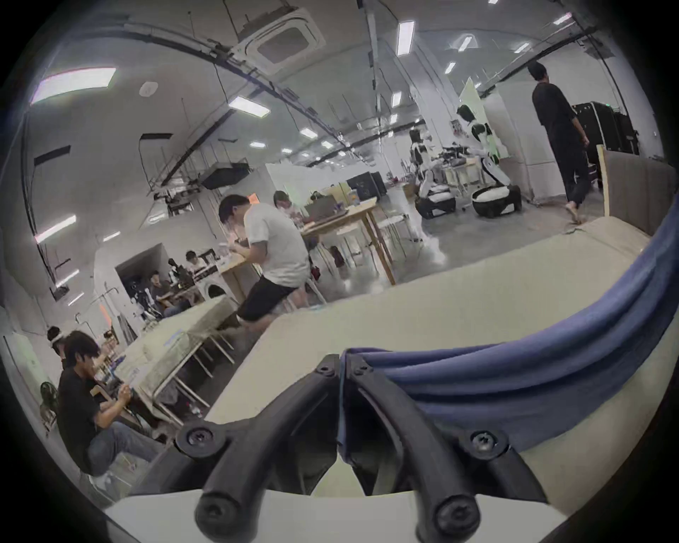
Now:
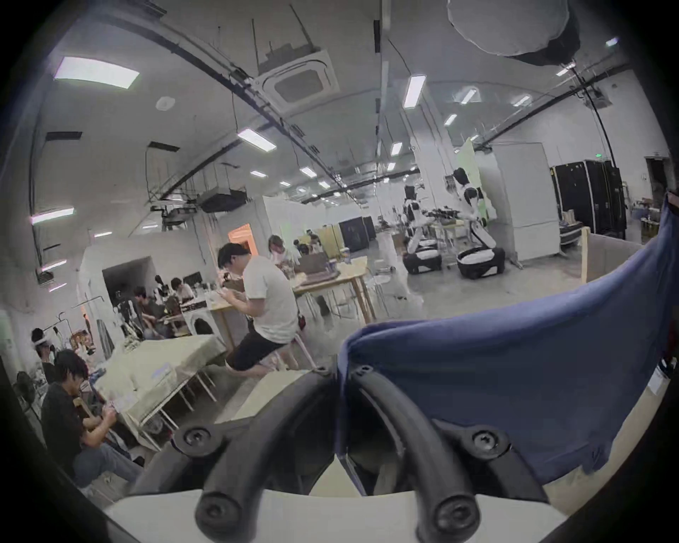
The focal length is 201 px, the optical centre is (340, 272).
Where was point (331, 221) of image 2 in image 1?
[339, 180]
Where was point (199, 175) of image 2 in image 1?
[197, 155]
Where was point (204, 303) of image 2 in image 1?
[214, 268]
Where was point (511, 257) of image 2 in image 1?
[528, 196]
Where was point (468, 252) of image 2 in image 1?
[482, 191]
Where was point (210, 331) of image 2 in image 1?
[223, 293]
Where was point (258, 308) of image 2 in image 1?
[262, 252]
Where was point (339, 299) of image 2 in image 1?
[353, 248]
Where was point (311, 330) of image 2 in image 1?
[326, 280]
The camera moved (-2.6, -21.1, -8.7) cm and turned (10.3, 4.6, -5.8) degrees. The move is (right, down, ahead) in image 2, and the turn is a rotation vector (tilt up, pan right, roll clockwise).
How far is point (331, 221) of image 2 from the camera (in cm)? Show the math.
In image 1: (339, 180)
Lens distortion: small
With the camera's turn undone = (339, 180) rotated by (-10.3, -4.6, 5.8) degrees = (330, 220)
Disparity in x = 330 - 331 = -1 px, too small to triangulate
Depth ≈ 779.6 cm
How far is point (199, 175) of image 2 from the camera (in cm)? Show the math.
In image 1: (197, 155)
Lens distortion: too large to triangulate
Depth ≈ 568.5 cm
